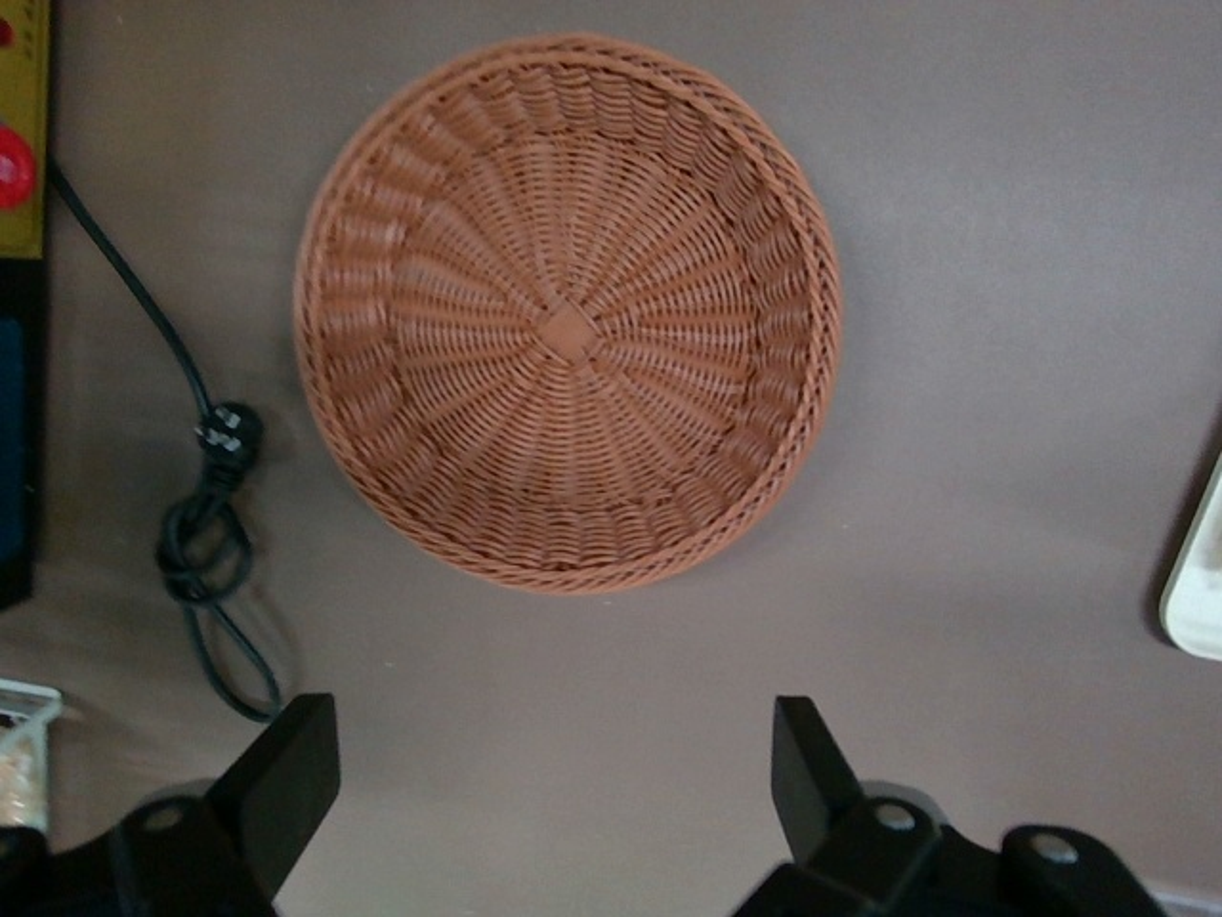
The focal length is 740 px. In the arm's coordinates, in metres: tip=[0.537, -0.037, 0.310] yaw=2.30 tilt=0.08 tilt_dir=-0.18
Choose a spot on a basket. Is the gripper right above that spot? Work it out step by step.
Basket: pixel (569, 287)
Spot straight below the gripper: (625, 449)
Offset right in the image ≈ -0.032 m
Offset up in the image ≈ 0.097 m
Image right, in the arm's axes = (cos(yaw), sin(yaw)) = (cos(2.30), sin(2.30)) = (-0.666, 0.746)
Image up, in the arm's axes = (-sin(yaw), cos(yaw)) = (-0.746, -0.666)
Move = offset right × image right + offset up × image up = -0.032 × (-0.666, 0.746) + 0.097 × (-0.746, -0.666) = (-0.051, -0.088) m
Target = tip + move = (0.537, -0.037) + (-0.051, -0.088) = (0.486, -0.125) m
Length of the move = √((-0.051)² + (-0.088)²) = 0.102 m
Lined up (within 0.02 m)? 0.102 ≥ 0.02, so no
